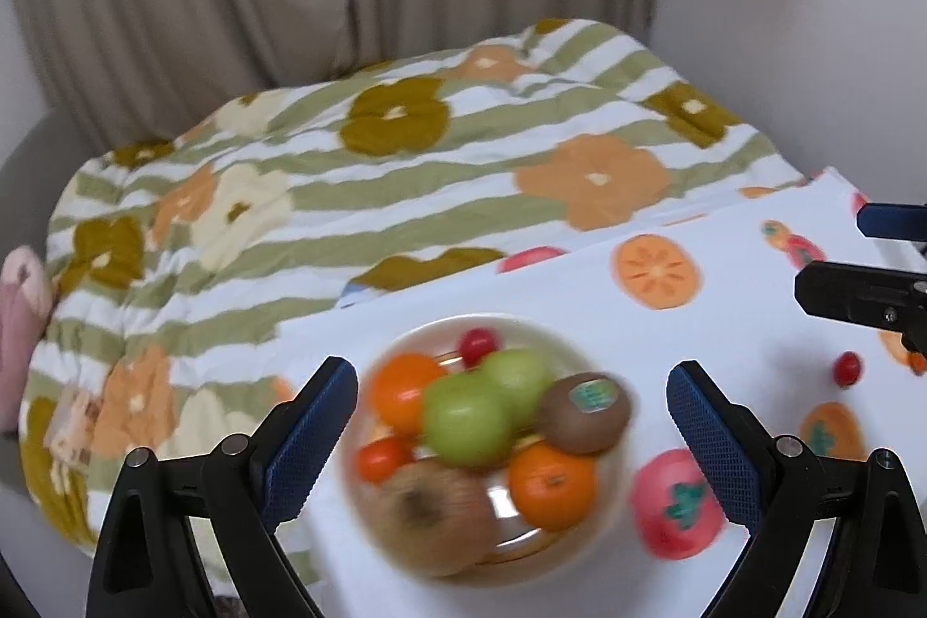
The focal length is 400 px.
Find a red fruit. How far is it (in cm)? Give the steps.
Position in the image: (478, 344)
Edge pixels: (460, 356), (494, 331)
Size in the image = √((494 − 460)² + (356 − 331)²) = 42 px
True size ≈ 3.0 cm
Distance = focal length × true size / size in the image = 400 × 3.0 / 42 = 28.6 cm
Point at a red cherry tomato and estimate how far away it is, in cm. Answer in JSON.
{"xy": [381, 458], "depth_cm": 21.2}
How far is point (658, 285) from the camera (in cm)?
33.9
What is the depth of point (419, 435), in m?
0.230
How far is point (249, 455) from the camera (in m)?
0.062
